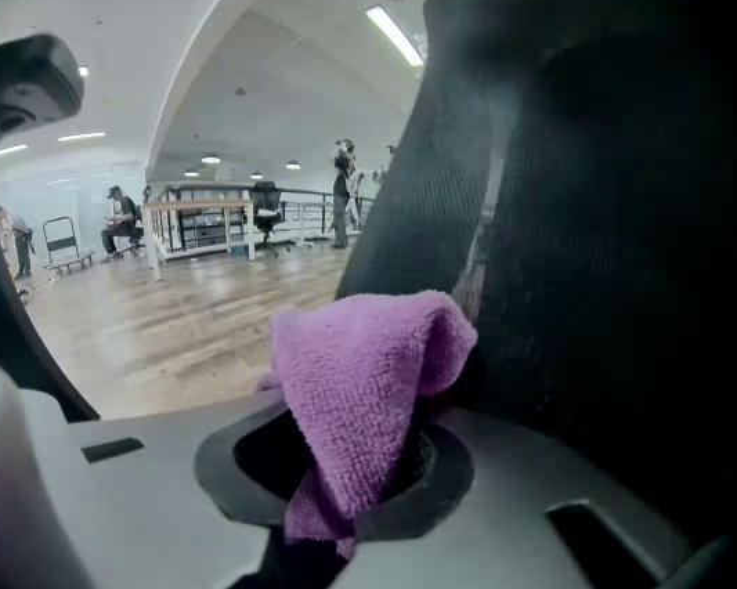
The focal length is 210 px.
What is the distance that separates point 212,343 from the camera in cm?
85.4

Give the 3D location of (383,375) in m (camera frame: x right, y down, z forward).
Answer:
(0.005, 0.026, 0.066)

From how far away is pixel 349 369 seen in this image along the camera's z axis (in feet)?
0.219

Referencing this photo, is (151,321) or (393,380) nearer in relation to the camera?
(393,380)

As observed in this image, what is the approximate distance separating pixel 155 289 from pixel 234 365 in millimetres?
1436

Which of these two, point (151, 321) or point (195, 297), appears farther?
point (195, 297)

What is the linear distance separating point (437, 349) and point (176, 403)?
0.909 metres

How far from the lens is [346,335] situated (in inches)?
2.89

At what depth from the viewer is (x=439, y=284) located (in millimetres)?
78

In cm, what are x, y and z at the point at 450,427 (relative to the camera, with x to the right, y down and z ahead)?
(3.0, 4.8, 6.7)

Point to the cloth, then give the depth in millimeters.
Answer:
(367, 365), 66 millimeters

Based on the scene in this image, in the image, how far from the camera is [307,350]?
0.072 meters

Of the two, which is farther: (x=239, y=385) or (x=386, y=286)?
(x=239, y=385)

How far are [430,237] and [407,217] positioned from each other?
15 mm

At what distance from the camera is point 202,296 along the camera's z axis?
51.03 inches

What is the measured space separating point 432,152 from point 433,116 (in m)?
0.029

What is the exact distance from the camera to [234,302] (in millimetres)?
1289

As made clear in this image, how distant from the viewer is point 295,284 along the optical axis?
1712 mm
